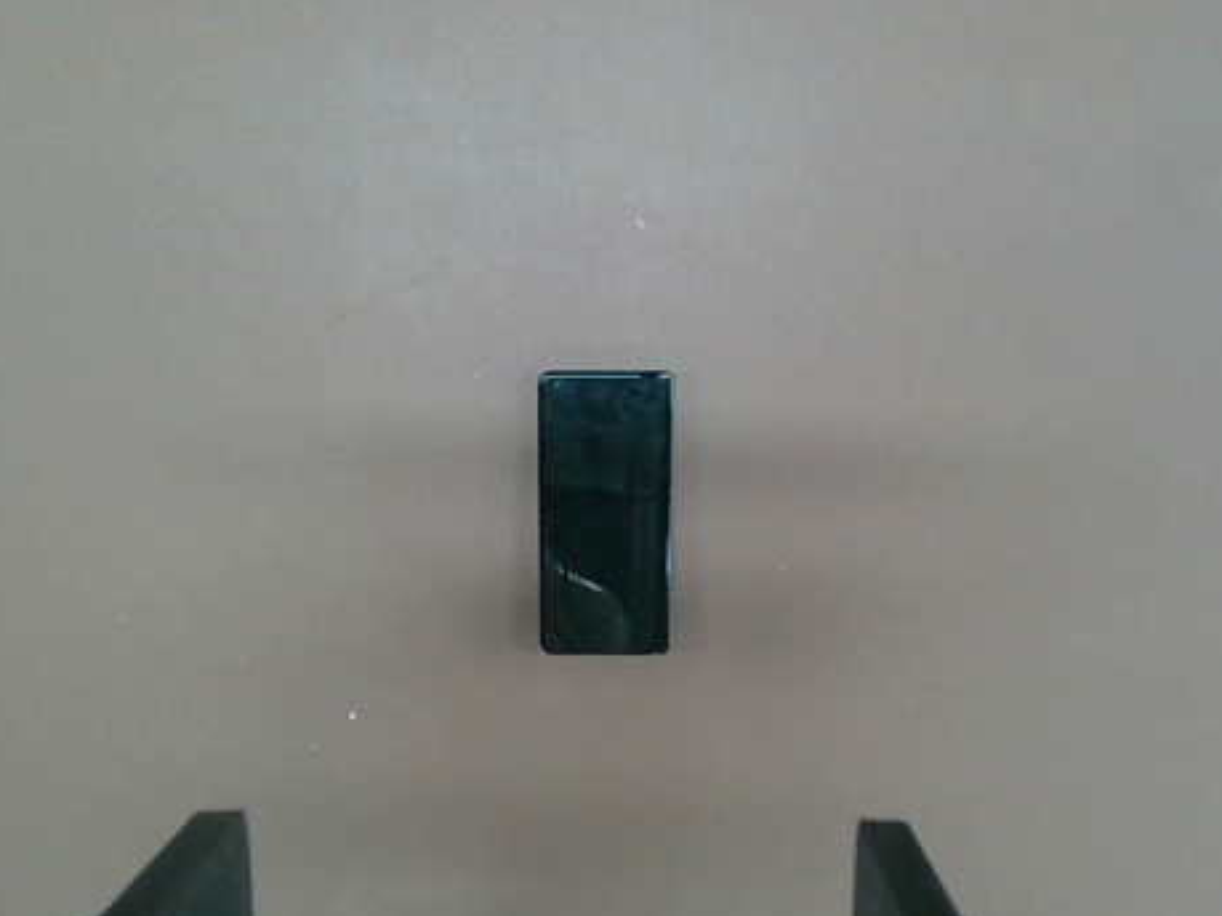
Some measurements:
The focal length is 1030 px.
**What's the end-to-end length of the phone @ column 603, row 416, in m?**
It's about 0.154 meters long.

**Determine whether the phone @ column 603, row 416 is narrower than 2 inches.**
No.

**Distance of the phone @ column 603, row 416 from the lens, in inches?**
21.4 inches or so.

